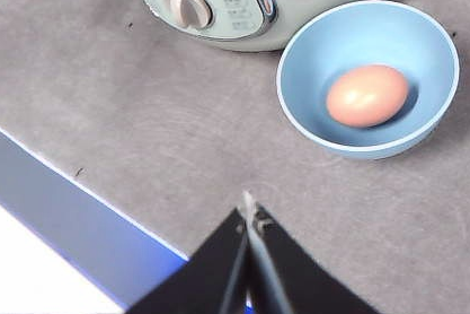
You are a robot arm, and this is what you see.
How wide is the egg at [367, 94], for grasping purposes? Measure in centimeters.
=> 5.8 centimeters
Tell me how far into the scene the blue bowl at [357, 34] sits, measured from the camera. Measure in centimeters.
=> 38.6 centimeters
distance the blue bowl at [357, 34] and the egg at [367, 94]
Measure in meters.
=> 0.056 meters
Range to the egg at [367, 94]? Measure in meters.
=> 0.355 meters
